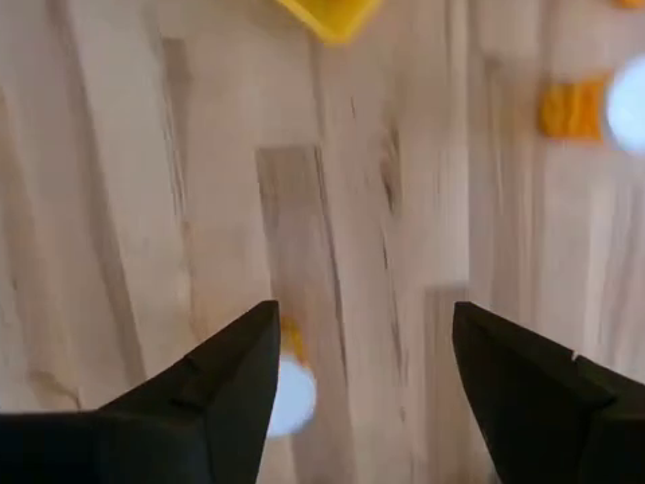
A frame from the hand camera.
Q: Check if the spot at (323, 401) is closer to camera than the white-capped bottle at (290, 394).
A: Nope.
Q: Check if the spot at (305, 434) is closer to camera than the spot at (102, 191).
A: Nope.
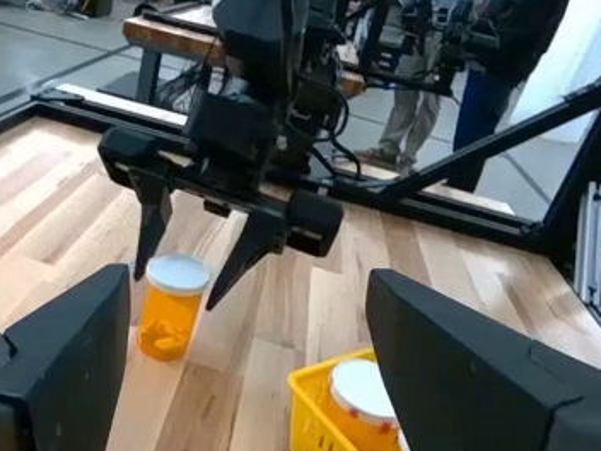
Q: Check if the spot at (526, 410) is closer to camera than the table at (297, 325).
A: Yep.
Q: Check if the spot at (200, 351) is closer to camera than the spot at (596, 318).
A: Yep.
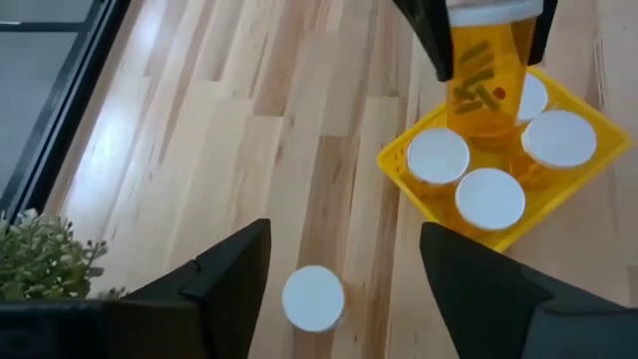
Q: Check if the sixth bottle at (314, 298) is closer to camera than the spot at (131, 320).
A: Nope.
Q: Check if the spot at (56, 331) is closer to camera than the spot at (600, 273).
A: Yep.
